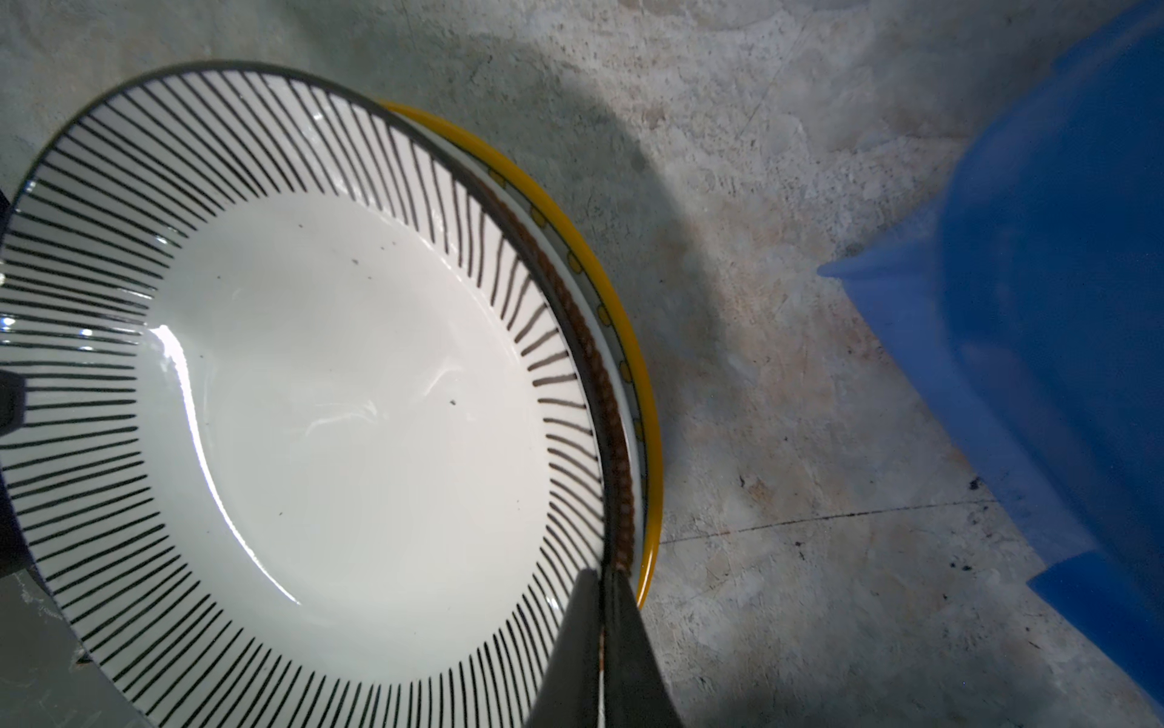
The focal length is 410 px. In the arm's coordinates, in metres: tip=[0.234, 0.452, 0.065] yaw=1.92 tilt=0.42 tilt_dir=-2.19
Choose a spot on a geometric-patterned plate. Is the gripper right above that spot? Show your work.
Geometric-patterned plate: pixel (321, 478)
Spot straight below the gripper: (632, 486)
Error right in the image ≈ -0.105 m
Error up in the image ≈ 0.005 m
Image right, in the arm's axes = (cos(yaw), sin(yaw)) = (cos(1.92), sin(1.92)) = (-0.342, 0.940)
Image up, in the arm's axes = (-sin(yaw), cos(yaw)) = (-0.940, -0.342)
Move = error right * image right + error up * image up = -0.105 * (-0.342, 0.940) + 0.005 * (-0.940, -0.342) = (0.031, -0.100) m
New position = tip + move = (0.234, 0.452) + (0.031, -0.100) = (0.265, 0.352) m
Distance to move = sqrt(0.031^2 + (-0.100)^2) = 0.105 m
Lined up (within 0.02 m)? 0.105 >= 0.02, so no
